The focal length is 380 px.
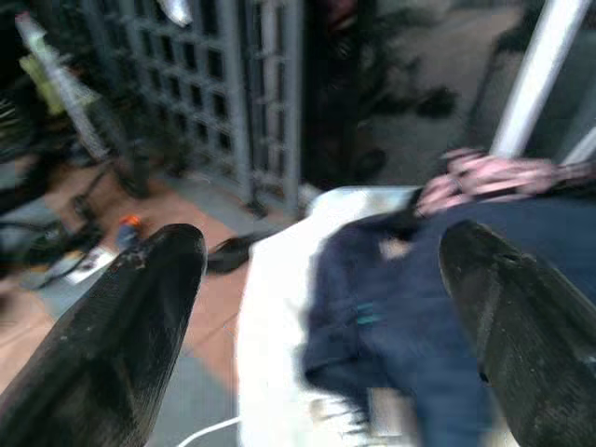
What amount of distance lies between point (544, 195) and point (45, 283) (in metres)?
1.253

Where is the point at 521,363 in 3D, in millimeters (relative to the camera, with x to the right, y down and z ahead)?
(40, 26, 69)

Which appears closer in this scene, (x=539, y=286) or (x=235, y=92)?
(x=539, y=286)

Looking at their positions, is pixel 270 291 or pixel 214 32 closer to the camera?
pixel 270 291

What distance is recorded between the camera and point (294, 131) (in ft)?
3.561

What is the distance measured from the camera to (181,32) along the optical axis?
118.8 cm

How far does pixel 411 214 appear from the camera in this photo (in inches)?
13.06

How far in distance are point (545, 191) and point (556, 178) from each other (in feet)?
0.049

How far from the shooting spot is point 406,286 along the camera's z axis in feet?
0.723

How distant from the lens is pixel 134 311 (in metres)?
0.063

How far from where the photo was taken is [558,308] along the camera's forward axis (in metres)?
0.062

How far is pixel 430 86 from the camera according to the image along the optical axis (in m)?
0.949

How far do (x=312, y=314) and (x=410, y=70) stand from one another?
84.8 cm

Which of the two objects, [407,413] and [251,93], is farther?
[251,93]

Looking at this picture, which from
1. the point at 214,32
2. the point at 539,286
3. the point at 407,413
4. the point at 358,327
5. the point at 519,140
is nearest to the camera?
the point at 539,286

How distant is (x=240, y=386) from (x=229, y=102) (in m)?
1.024

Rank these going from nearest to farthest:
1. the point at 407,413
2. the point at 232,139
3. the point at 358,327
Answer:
the point at 407,413 → the point at 358,327 → the point at 232,139

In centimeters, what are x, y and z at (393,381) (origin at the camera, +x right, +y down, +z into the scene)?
(5.2, 9.0, 21.5)

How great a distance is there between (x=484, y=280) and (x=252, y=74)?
3.714 ft

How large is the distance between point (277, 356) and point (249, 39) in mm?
988

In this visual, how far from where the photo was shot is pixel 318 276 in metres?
0.320

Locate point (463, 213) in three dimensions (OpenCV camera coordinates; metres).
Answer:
(0.101, -0.006, 0.237)

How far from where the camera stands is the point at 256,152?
4.121 ft
